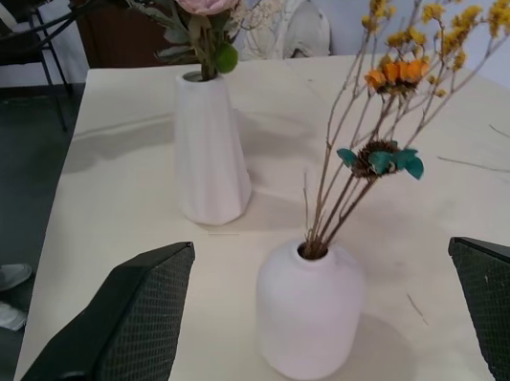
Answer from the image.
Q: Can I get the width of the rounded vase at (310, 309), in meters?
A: 0.068 m
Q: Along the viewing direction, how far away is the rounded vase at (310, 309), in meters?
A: 0.233 m
